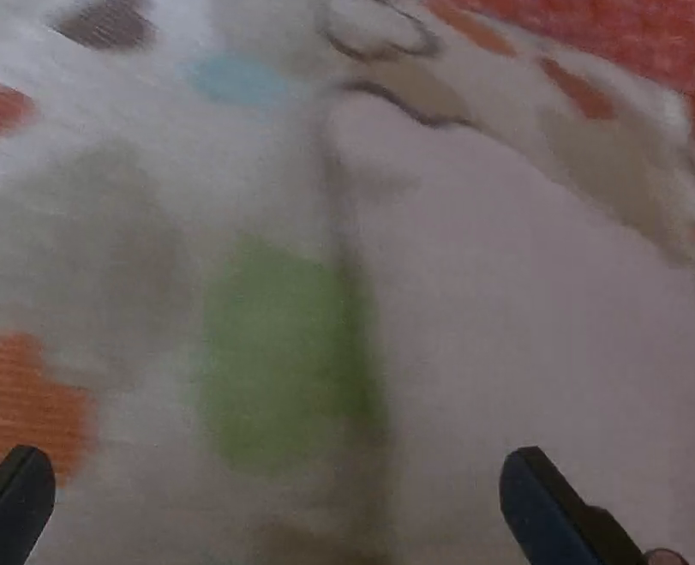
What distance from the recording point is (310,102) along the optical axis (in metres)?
0.288

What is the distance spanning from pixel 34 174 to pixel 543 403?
0.243m

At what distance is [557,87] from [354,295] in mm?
322

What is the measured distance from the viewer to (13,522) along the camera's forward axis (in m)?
0.074

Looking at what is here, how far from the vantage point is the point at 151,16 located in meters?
0.300

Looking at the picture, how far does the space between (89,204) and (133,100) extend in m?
0.079

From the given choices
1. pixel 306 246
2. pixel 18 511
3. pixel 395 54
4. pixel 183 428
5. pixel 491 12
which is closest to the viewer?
pixel 18 511

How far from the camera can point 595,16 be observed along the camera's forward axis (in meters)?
0.506

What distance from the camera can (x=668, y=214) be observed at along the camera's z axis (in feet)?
1.238

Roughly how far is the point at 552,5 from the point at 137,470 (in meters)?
0.590

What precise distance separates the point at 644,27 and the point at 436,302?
54.3 centimetres

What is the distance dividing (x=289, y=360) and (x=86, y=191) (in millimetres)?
117

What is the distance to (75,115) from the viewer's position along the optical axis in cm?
23.6

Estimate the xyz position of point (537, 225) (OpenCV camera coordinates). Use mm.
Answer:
(102, -30, 268)

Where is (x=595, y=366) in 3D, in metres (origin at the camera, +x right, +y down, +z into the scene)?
(0.115, 0.037, 0.223)

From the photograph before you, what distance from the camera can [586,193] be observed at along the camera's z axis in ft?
1.120

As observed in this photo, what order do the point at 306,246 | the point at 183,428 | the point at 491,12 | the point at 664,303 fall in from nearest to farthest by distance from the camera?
1. the point at 183,428
2. the point at 306,246
3. the point at 664,303
4. the point at 491,12

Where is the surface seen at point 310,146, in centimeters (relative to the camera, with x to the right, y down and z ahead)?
(-1.8, -7.0, 26.5)

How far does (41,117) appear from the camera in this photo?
22.8 centimetres

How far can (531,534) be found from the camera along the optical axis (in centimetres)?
9.0

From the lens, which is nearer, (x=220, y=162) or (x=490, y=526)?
(x=490, y=526)

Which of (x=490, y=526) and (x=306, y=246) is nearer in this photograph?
(x=490, y=526)
